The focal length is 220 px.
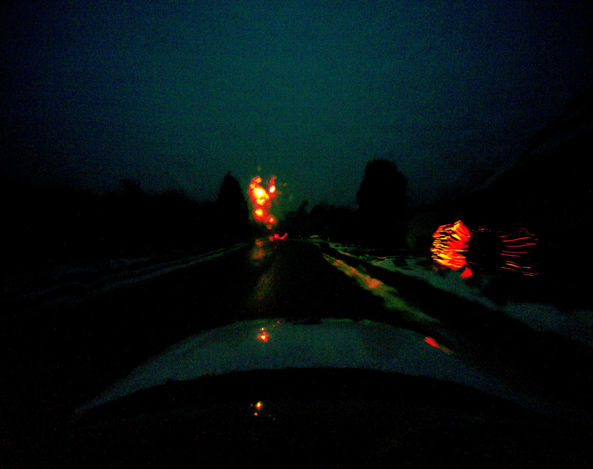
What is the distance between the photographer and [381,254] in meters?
13.4

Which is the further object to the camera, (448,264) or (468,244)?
(448,264)

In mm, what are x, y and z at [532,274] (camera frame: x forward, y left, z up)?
(7454, -7804, -1356)

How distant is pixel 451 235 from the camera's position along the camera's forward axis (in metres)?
9.49

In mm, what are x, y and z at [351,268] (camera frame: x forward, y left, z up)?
(8860, -2014, -1387)

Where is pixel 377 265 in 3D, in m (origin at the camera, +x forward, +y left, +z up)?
(10.47, -3.63, -1.50)

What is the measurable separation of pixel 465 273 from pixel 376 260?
511cm

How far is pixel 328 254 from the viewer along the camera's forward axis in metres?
14.6

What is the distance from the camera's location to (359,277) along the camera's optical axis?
7366mm

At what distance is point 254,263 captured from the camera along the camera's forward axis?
11999mm

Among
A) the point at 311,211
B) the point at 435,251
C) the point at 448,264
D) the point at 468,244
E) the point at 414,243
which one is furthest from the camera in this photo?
the point at 311,211

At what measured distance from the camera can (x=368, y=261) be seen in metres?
11.9

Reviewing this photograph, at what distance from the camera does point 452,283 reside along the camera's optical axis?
20.2ft

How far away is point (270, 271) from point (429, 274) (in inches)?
232

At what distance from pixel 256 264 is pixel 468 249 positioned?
9.24m

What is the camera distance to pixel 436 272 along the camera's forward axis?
7.51 meters

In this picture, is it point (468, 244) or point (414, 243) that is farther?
point (414, 243)

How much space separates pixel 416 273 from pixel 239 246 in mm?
19445

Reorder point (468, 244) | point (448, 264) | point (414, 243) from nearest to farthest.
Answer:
1. point (468, 244)
2. point (448, 264)
3. point (414, 243)

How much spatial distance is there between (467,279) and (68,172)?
1396cm

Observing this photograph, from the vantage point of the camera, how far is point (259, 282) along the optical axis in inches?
283

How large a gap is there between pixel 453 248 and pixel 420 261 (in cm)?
165

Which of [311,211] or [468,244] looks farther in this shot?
[311,211]
